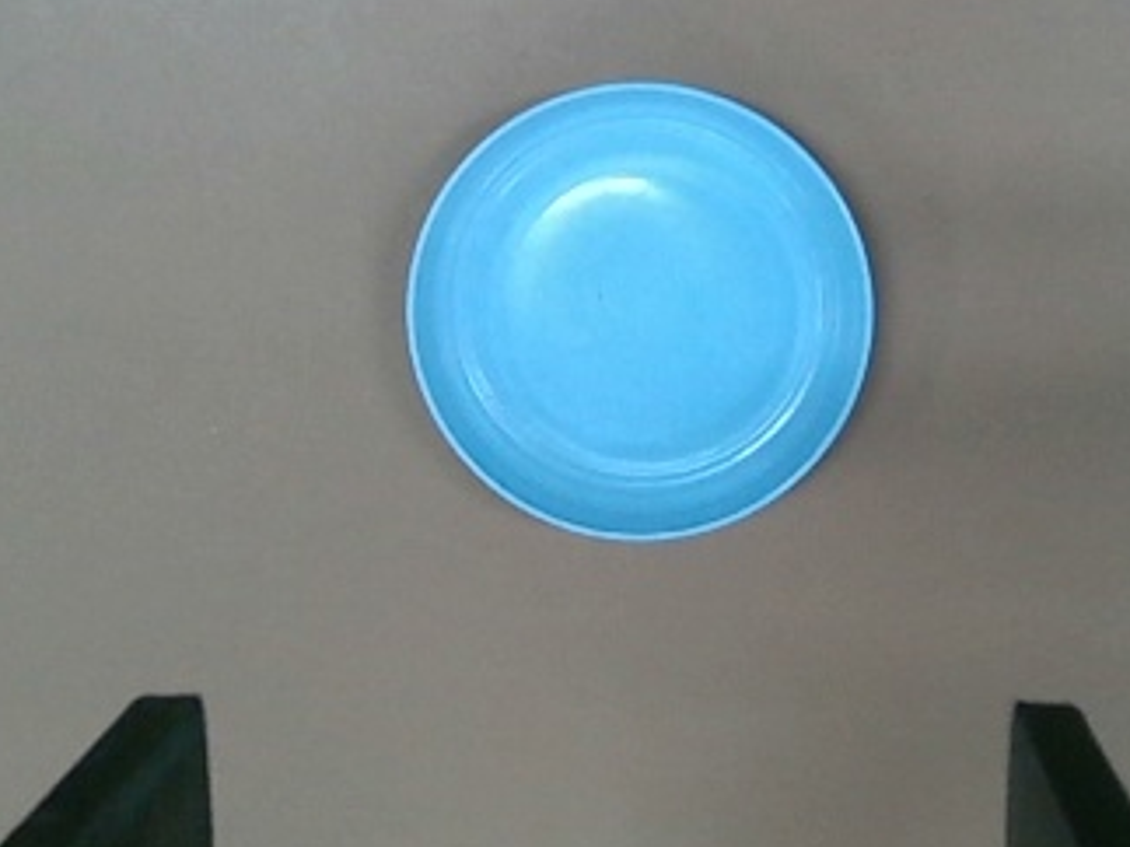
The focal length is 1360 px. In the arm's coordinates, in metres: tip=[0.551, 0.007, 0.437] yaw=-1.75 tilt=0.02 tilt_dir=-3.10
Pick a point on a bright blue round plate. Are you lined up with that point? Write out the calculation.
Bright blue round plate: pixel (638, 271)
Going straight down, the gripper lands at: (666, 297)
Error right in the image ≈ -0.012 m
Error up in the image ≈ 0.011 m
Image right, in the arm's axes = (cos(yaw), sin(yaw)) = (cos(-1.75), sin(-1.75)) = (-0.178, -0.984)
Image up, in the arm's axes = (-sin(yaw), cos(yaw)) = (0.984, -0.178)
Move = error right × image right + error up × image up = -0.012 × (-0.178, -0.984) + 0.011 × (0.984, -0.178) = (0.013, 0.010) m
Goal = tip + move = (0.551, 0.007) + (0.013, 0.010) = (0.564, 0.017) m
Length of the move = √(0.013² + 0.010²) = 0.016 m
Lined up (within 0.02 m)? 0.016 < 0.02, so yes
